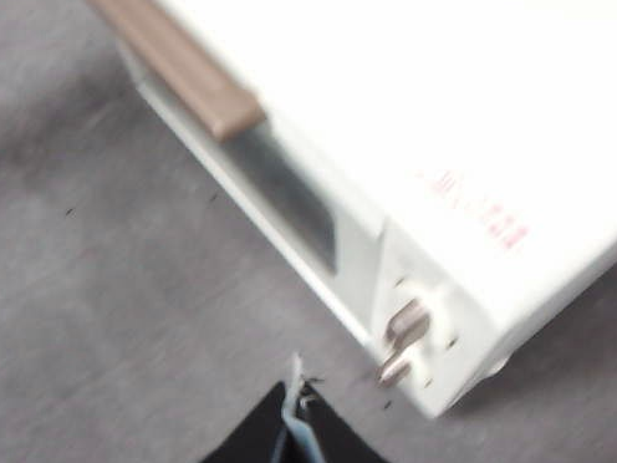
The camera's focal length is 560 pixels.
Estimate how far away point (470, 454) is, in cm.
36.7
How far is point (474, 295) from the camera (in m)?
0.201
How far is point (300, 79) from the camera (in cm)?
24.0
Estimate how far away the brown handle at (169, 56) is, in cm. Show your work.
Physical size ≈ 2.4 cm
Edge pixels: (155, 70), (191, 37)
Apparent size = √((191 − 155)² + (70 − 37)²) = 49 px
Distance = focal length × physical size / apparent size = 560 × 2.4 / 49 = 27.4 cm
